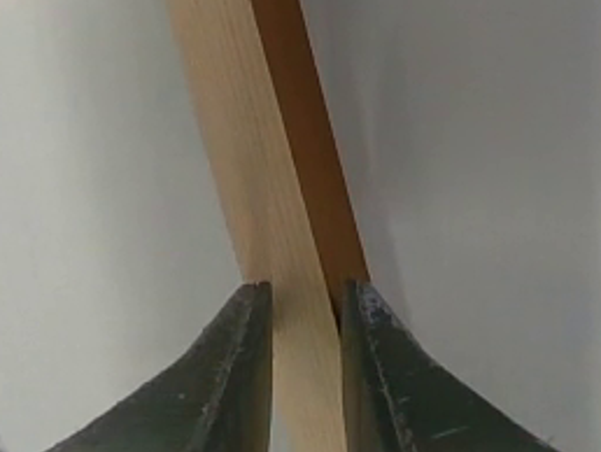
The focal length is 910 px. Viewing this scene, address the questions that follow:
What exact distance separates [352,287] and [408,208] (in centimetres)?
2.8

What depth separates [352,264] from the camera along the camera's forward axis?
0.160 metres

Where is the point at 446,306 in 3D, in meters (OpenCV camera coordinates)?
(0.026, 0.014, 0.165)

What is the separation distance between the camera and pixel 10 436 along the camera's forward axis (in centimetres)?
21.6

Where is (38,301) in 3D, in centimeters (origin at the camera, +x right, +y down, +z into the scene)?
(-5.7, 1.6, 20.0)

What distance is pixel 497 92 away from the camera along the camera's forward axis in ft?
0.491

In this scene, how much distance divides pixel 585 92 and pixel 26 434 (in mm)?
147

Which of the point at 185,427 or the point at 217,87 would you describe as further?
the point at 217,87

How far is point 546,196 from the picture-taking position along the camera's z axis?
0.499ft

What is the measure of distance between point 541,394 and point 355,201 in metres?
0.048

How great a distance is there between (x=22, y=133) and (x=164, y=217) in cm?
3.6

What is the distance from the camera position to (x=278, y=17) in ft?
0.481

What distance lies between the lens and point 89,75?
0.586 feet

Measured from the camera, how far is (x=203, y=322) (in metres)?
0.186

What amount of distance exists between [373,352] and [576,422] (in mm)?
69

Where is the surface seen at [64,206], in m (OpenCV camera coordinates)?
(-0.049, -0.004, 0.190)

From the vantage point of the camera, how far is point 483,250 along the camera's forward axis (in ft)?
0.522

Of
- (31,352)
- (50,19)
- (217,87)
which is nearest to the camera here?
(217,87)

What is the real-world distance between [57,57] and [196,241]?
4.6cm

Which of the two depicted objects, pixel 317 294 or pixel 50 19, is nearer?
pixel 317 294

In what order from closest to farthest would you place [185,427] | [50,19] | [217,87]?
[185,427], [217,87], [50,19]

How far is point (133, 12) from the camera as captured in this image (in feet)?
0.561
